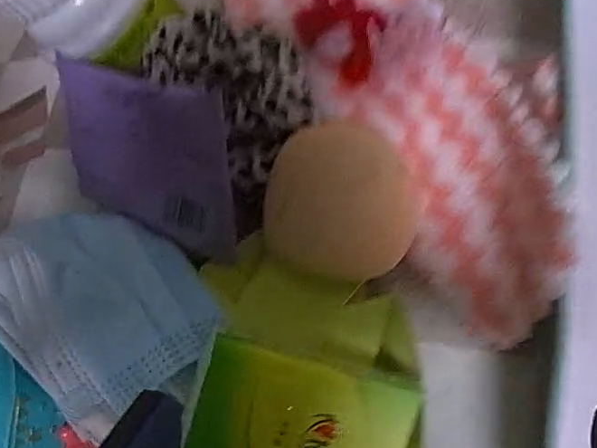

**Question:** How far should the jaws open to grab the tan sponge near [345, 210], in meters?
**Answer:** The tan sponge near [345, 210] has a width of 0.046 m.

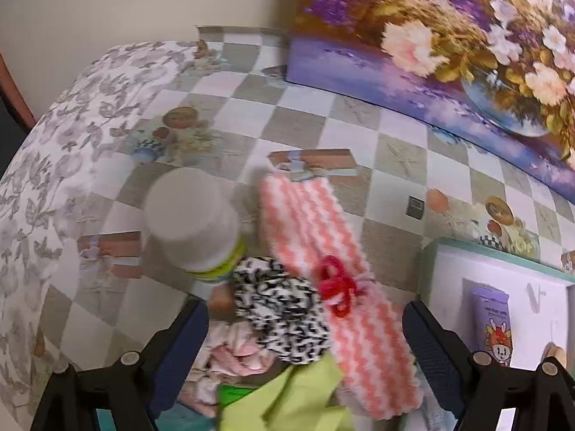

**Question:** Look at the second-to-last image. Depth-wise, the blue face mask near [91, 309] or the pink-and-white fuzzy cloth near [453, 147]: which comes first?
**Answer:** Looking at the blue face mask near [91, 309] and the pink-and-white fuzzy cloth near [453, 147], the camera sits closer to the blue face mask.

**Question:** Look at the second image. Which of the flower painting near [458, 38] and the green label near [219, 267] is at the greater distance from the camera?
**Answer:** For the flower painting near [458, 38] versus the green label near [219, 267], the deeper object is the flower painting.

